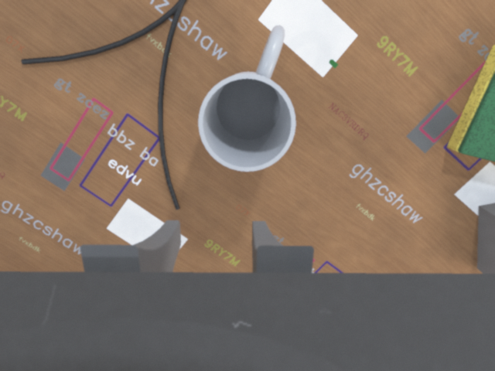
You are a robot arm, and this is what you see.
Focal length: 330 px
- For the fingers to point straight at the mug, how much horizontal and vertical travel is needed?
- Right by 1.4 cm / up by 1.2 cm.
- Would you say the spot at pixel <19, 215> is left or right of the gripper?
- Left.
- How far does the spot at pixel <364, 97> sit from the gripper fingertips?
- 24.7 cm.
